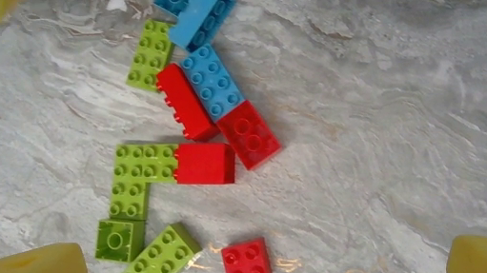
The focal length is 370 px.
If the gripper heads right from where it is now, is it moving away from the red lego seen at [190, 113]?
yep
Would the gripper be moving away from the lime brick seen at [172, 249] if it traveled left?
nope
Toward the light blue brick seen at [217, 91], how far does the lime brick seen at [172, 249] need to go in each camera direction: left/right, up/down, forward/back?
right 3 cm, up 13 cm, forward 1 cm
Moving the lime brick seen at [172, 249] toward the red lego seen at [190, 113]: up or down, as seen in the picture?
up
